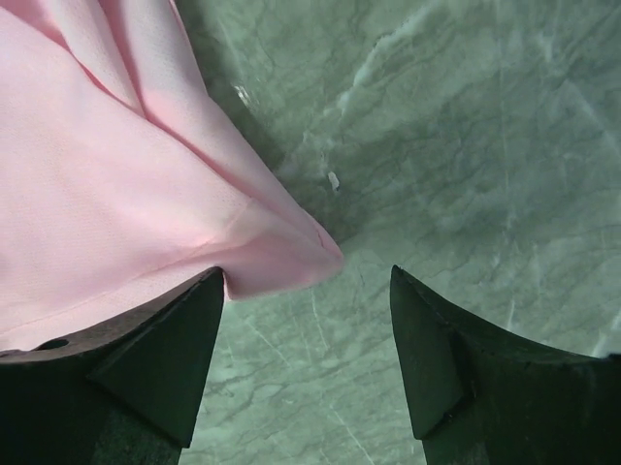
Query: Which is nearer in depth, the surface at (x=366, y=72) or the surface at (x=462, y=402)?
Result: surface at (x=462, y=402)
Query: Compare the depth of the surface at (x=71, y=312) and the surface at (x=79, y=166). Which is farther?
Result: surface at (x=71, y=312)
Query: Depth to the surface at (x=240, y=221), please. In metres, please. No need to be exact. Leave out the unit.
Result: 0.15
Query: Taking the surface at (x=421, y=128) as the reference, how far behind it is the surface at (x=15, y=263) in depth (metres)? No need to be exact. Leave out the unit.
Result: 0.03
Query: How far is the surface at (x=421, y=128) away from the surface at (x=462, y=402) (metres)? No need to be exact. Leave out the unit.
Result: 0.11
